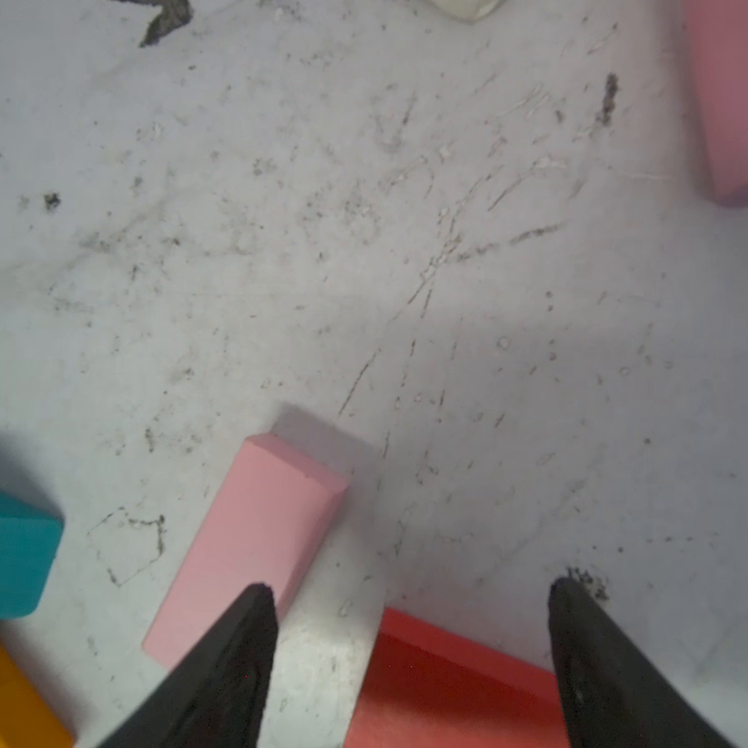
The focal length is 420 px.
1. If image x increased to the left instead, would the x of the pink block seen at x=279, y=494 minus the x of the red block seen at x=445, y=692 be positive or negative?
positive
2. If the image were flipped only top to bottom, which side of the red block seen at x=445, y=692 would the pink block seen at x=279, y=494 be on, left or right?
left
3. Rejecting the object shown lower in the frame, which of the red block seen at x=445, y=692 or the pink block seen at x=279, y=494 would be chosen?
the pink block
